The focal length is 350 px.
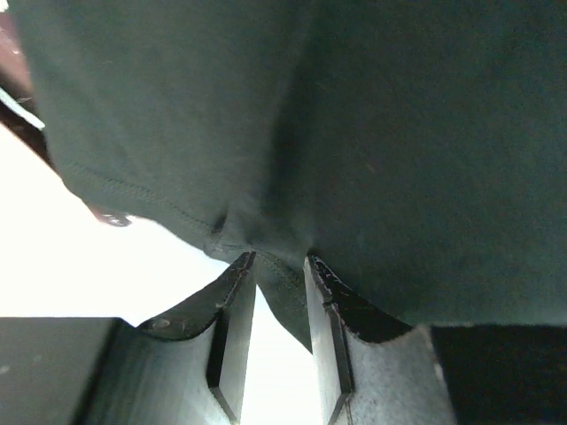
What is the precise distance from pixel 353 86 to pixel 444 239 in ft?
0.204

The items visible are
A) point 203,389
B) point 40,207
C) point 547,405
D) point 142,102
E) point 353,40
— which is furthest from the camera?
point 40,207

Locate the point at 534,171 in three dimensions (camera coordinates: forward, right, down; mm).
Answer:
(94, 69, -12)

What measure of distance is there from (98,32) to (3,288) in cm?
30.5

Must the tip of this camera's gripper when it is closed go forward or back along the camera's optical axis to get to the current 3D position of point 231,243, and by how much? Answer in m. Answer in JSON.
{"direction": "forward", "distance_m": 0.023}

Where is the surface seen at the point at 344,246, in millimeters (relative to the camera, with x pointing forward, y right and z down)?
(144, 25, 13)

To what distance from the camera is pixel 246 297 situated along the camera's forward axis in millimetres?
110

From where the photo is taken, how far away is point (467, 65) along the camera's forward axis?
0.284ft

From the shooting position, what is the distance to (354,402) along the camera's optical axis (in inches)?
2.38

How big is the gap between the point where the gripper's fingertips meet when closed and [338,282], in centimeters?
4.8

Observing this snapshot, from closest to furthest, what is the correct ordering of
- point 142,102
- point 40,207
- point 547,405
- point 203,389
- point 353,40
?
point 547,405
point 203,389
point 353,40
point 142,102
point 40,207

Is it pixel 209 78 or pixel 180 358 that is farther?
pixel 209 78

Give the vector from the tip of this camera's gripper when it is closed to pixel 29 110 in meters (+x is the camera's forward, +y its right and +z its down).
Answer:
(0.054, -0.150, -0.082)

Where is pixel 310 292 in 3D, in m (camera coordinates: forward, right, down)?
(0.118, 0.009, 0.026)

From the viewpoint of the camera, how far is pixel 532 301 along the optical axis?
0.117m

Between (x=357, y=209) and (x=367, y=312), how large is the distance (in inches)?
2.23

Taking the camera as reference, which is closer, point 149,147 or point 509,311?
point 509,311

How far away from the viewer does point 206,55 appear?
0.382 feet

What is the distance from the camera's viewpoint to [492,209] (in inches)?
4.26

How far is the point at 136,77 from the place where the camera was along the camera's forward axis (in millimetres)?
138

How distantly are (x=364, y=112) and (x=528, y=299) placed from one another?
0.281ft

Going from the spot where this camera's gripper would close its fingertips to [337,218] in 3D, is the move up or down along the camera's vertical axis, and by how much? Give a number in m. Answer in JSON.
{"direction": "up", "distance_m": 0.018}

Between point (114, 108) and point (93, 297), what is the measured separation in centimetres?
26.7

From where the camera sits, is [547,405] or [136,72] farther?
[136,72]

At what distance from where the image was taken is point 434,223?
121 mm

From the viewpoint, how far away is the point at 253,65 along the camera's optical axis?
11.3cm

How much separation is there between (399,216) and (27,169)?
230 mm
